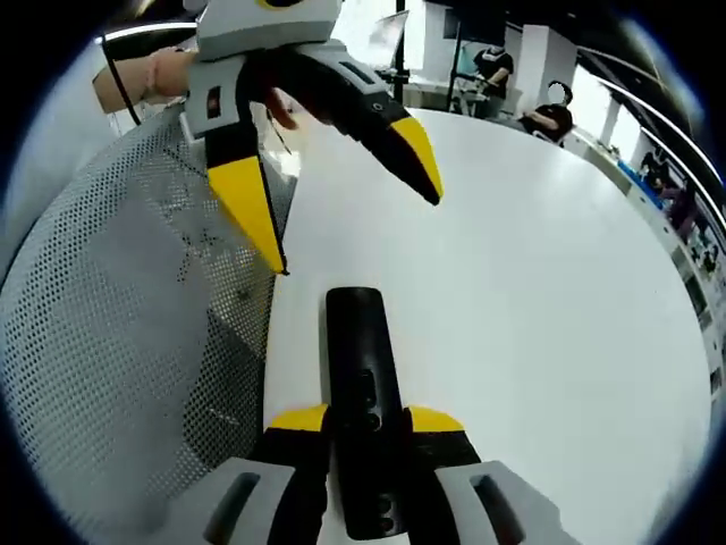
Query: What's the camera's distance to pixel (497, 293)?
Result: 17.2 cm or so.
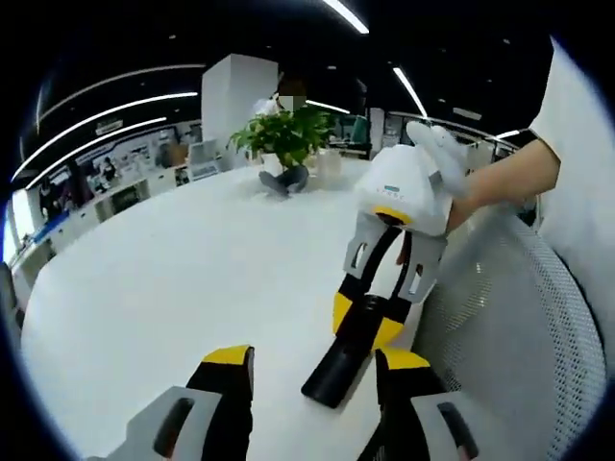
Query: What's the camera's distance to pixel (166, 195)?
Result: 75.1 cm or so.
